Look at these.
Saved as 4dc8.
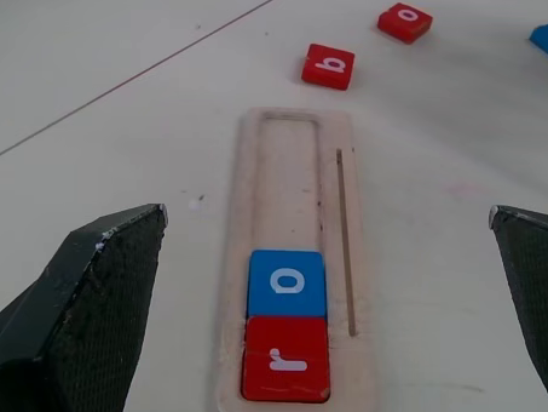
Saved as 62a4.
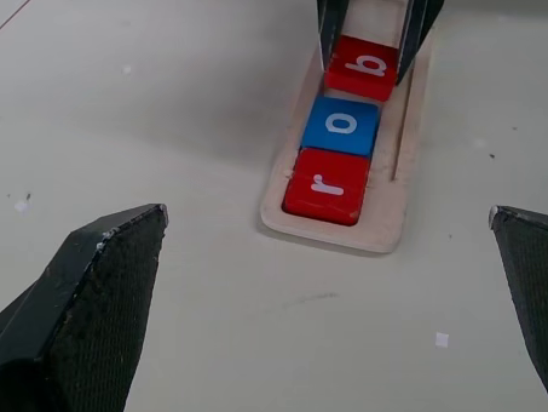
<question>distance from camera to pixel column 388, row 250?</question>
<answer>17.8 centimeters</answer>
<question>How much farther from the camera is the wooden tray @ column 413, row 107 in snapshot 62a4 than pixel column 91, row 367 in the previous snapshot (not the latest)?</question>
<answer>14.6 centimeters</answer>
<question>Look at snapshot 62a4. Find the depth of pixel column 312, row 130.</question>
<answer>20.7 centimeters</answer>
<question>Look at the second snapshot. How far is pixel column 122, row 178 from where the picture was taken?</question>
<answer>20.7 centimeters</answer>
